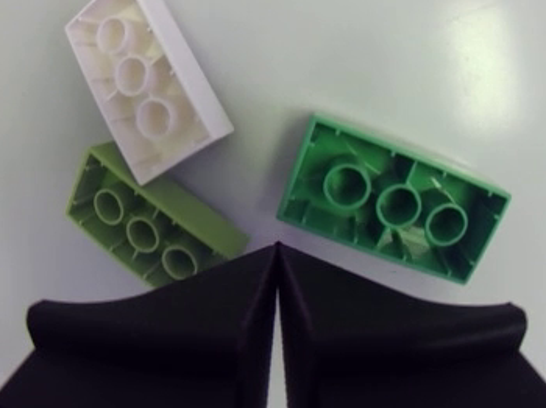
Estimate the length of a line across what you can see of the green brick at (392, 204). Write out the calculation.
Physical size ≈ 3.3 cm
Opposite edges: (374, 254), (412, 153)
Apparent size = √((412 - 374)² + (254 - 153)²) = 108 px
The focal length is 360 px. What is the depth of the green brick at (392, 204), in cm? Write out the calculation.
Depth = focal length · physical size / apparent size = 360 · 3.3 / 108 = 11.0 cm
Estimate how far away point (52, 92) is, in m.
0.132
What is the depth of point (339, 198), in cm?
10.5
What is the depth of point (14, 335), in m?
0.183
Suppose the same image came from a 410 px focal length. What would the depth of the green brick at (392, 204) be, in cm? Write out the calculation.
Depth = focal length · physical size / apparent size = 410 · 3.3 / 108 = 12.5 cm
